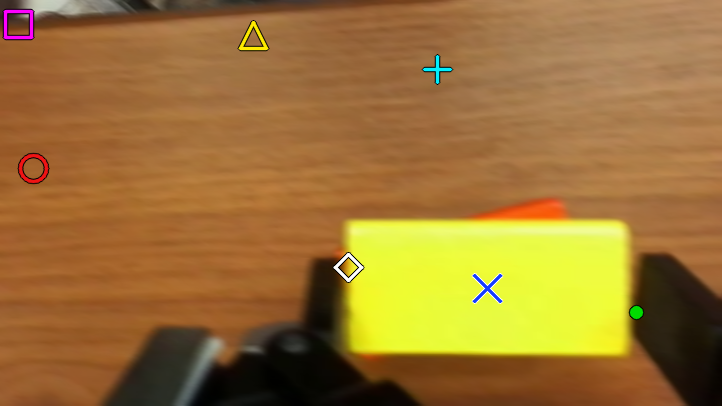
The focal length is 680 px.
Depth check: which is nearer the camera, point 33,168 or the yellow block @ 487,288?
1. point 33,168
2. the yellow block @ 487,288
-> 2. the yellow block @ 487,288
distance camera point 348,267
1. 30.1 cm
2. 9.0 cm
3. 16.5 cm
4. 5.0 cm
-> 3. 16.5 cm
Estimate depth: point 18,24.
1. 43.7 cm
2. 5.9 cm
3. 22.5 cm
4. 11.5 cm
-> 3. 22.5 cm
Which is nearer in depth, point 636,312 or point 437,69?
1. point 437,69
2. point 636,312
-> 2. point 636,312
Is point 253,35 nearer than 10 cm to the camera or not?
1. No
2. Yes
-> 1. No
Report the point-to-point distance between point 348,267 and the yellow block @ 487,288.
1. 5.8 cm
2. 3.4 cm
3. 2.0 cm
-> 2. 3.4 cm
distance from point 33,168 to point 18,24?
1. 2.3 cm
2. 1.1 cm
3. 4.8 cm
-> 3. 4.8 cm
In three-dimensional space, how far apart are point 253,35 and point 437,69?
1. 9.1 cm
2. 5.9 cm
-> 2. 5.9 cm
